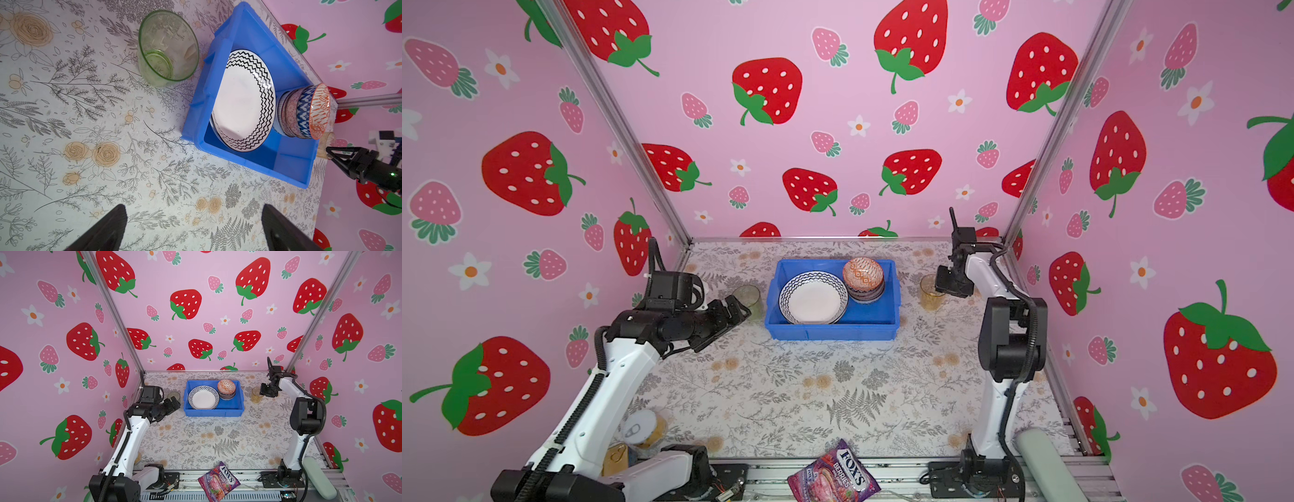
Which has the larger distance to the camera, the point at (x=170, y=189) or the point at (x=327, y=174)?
The point at (x=327, y=174)
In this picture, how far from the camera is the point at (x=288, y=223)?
72 millimetres
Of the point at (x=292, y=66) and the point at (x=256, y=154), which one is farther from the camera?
The point at (x=256, y=154)
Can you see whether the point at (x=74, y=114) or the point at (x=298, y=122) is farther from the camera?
The point at (x=298, y=122)
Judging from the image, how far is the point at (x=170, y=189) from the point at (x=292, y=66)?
368 millimetres
